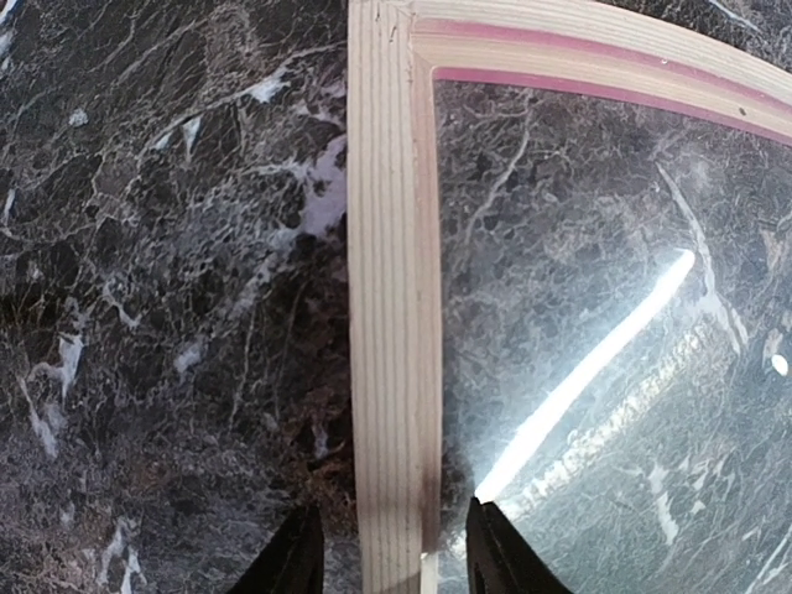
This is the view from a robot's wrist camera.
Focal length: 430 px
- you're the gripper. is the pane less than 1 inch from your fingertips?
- no
